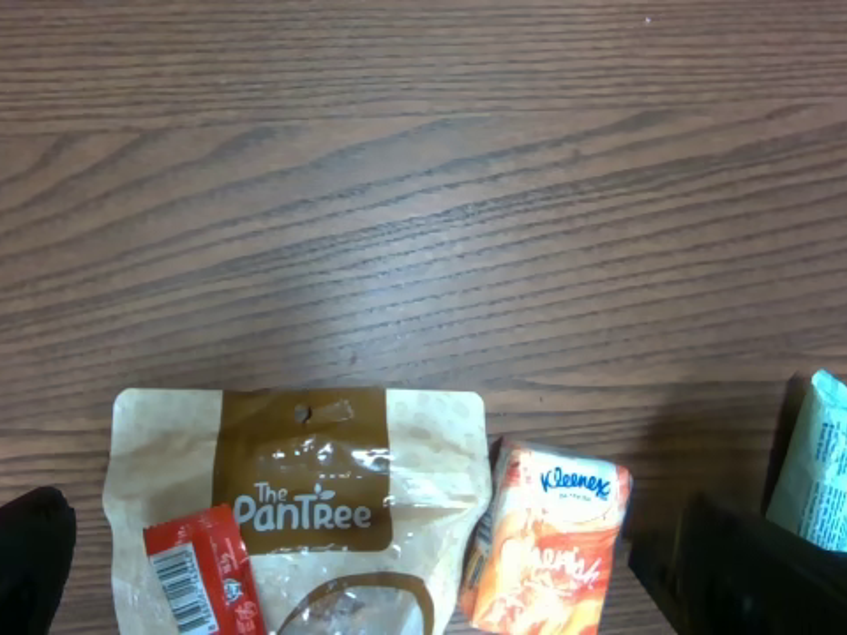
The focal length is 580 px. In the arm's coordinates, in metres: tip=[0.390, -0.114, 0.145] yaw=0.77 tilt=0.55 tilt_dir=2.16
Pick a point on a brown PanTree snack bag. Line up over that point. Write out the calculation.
Brown PanTree snack bag: at (300, 491)
Where the gripper would land: (328, 429)
Error right in the image ≈ -0.011 m
Error up in the image ≈ -0.024 m
Image right, in the arm's axes = (cos(yaw), sin(yaw)) = (cos(0.77), sin(0.77)) = (0.718, 0.696)
Image up, in the arm's axes = (-sin(yaw), cos(yaw)) = (-0.696, 0.718)
Move = error right × image right + error up × image up = -0.011 × (0.718, 0.696) + (-0.024) × (-0.696, 0.718) = (0.009, -0.025) m
Goal = tip + move = (0.390, -0.114) + (0.009, -0.025) = (0.399, -0.139) m
Distance to move = √(0.009² + (-0.025)²) = 0.027 m
Lined up to begin with (within 0.02 m)? 0.027 ≥ 0.02, so no
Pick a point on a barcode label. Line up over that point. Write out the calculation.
Barcode label: at (182, 590)
Where the gripper would land: (328, 429)
Error right in the image ≈ -0.052 m
Error up in the image ≈ -0.055 m
Image right, in the arm's axes = (cos(yaw), sin(yaw)) = (cos(0.77), sin(0.77)) = (0.718, 0.696)
Image up, in the arm's axes = (-sin(yaw), cos(yaw)) = (-0.696, 0.718)
Move = error right × image right + error up × image up = -0.052 × (0.718, 0.696) + (-0.055) × (-0.696, 0.718) = (0.001, -0.076) m
Goal = tip + move = (0.390, -0.114) + (0.001, -0.076) = (0.391, -0.190) m
Distance to move = √(0.001² + (-0.076)²) = 0.076 m
Lined up to begin with (within 0.02 m)? 0.076 ≥ 0.02, so no
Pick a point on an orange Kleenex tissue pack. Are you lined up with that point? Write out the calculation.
Orange Kleenex tissue pack: at (547, 540)
Where the gripper would land: (328, 429)
Error right in the image ≈ 0.085 m
Error up in the image ≈ -0.042 m
Image right, in the arm's axes = (cos(yaw), sin(yaw)) = (cos(0.77), sin(0.77)) = (0.718, 0.696)
Image up, in the arm's axes = (-sin(yaw), cos(yaw)) = (-0.696, 0.718)
Move = error right × image right + error up × image up = 0.085 × (0.718, 0.696) + (-0.042) × (-0.696, 0.718) = (0.090, 0.029) m
Goal = tip + move = (0.390, -0.114) + (0.090, 0.029) = (0.480, -0.085) m
Distance to move = √(0.090² + 0.029²) = 0.095 m
Lined up (within 0.02 m)? 0.095 ≥ 0.02, so no
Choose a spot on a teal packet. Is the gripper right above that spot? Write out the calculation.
Teal packet: at (835, 475)
Where the gripper would land: (328, 429)
Error right in the image ≈ 0.217 m
Error up in the image ≈ -0.019 m
Image right, in the arm's axes = (cos(yaw), sin(yaw)) = (cos(0.77), sin(0.77)) = (0.718, 0.696)
Image up, in the arm's axes = (-sin(yaw), cos(yaw)) = (-0.696, 0.718)
Move = error right × image right + error up × image up = 0.217 × (0.718, 0.696) + (-0.019) × (-0.696, 0.718) = (0.169, 0.137) m
Goal = tip + move = (0.390, -0.114) + (0.169, 0.137) = (0.559, 0.023) m
Distance to move = √(0.169² + 0.137²) = 0.218 m
Lined up (within 0.02 m)? 0.218 ≥ 0.02, so no
